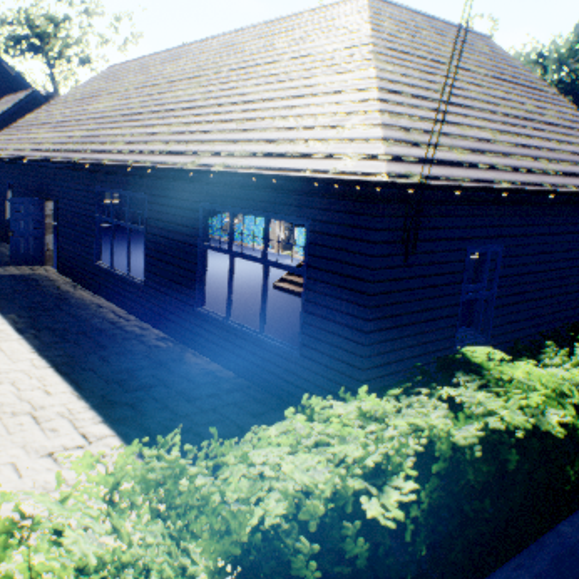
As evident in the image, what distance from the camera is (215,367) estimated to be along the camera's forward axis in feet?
31.4

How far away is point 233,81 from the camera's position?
1232cm

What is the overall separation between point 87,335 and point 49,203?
7.85m

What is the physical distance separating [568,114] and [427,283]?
8.95 metres

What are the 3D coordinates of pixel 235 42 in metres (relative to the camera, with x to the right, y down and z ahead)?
(-1.62, -7.28, 15.26)

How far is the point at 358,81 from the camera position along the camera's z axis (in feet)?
29.3

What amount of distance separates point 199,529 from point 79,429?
4.95 metres

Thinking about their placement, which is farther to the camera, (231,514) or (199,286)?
(199,286)

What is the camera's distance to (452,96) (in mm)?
10166

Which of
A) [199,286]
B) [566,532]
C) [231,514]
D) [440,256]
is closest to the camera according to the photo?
[231,514]

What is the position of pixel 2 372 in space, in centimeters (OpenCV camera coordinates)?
(-472, 135, 837)

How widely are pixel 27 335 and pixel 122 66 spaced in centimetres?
1578

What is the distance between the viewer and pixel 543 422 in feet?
15.0

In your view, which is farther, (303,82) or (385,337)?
(303,82)

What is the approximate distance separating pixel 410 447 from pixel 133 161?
939 centimetres

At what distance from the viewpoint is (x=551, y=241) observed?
1013 centimetres

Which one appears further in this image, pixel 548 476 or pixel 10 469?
pixel 10 469

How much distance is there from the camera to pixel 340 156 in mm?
7269

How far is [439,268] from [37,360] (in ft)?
22.2

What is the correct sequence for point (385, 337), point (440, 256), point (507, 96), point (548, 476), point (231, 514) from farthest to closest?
point (507, 96)
point (440, 256)
point (385, 337)
point (548, 476)
point (231, 514)

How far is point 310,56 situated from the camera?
11.1 meters

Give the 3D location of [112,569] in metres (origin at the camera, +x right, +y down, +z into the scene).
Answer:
(-0.75, 1.17, 2.24)

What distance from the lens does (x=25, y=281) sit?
47.3 feet
